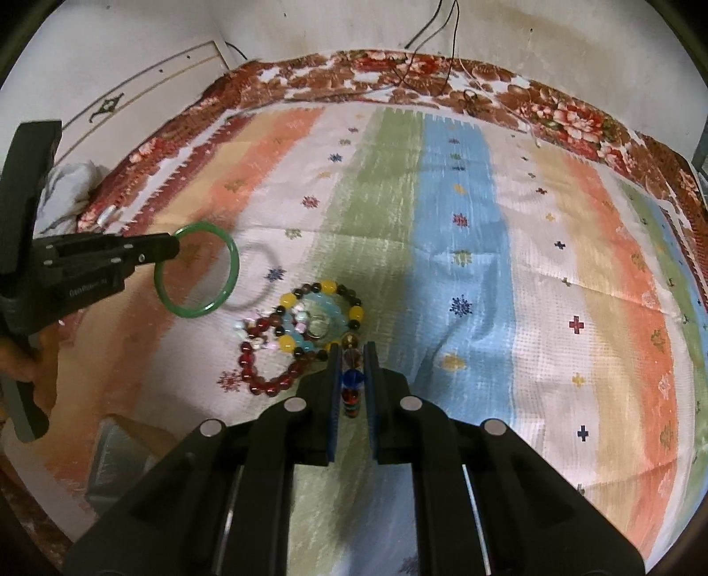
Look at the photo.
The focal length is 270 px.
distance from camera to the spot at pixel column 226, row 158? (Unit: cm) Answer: 42.5
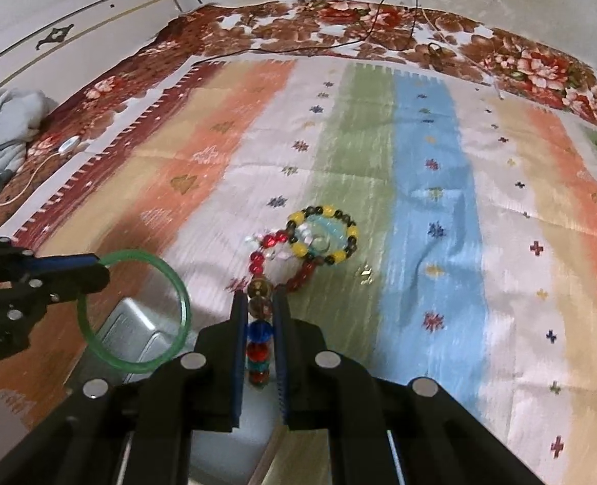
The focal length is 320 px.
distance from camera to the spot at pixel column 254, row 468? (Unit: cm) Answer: 18.7
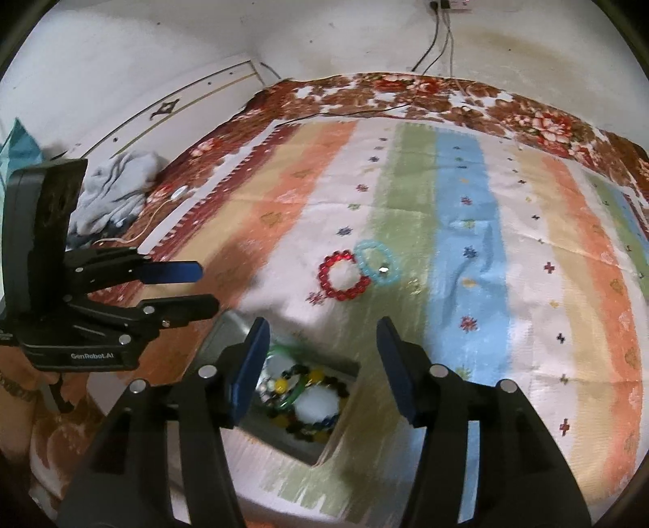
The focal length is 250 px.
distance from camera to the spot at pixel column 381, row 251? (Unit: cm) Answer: 33.0
